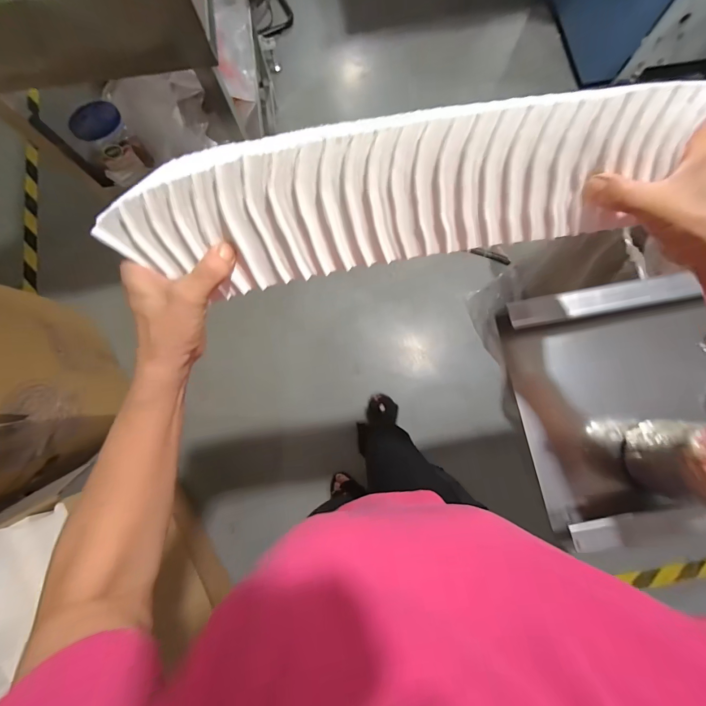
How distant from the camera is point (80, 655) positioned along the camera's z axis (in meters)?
0.217

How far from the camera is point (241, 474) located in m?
1.438

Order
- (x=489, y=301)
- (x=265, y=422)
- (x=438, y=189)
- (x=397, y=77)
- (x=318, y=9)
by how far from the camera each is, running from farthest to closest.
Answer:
(x=397, y=77) → (x=318, y=9) → (x=265, y=422) → (x=489, y=301) → (x=438, y=189)

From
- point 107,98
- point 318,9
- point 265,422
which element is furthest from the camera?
point 318,9

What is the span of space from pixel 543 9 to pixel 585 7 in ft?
1.045

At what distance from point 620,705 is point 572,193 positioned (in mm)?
310

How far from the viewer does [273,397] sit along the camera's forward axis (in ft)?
5.011

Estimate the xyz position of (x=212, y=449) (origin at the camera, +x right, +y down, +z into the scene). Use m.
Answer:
(-0.548, 0.377, 1.387)

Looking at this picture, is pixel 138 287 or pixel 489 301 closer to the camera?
pixel 138 287

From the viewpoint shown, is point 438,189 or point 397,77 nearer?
point 438,189

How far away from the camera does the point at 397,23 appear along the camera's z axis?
177.0cm

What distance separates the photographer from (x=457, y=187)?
259mm

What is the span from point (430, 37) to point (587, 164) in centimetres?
221.4

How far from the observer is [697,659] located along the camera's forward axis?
16.9 centimetres

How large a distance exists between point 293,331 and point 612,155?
4.494 ft

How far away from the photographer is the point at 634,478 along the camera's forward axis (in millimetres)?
444

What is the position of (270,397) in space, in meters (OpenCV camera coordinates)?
(-0.355, 0.192, 1.524)

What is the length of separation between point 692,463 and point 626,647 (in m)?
0.300

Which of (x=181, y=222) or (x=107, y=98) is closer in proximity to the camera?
(x=181, y=222)

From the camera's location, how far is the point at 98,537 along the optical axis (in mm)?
274

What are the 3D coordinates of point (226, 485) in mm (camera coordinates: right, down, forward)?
(-500, 522, 1403)

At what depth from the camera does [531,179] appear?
0.258 meters

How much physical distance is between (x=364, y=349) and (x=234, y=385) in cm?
58.2
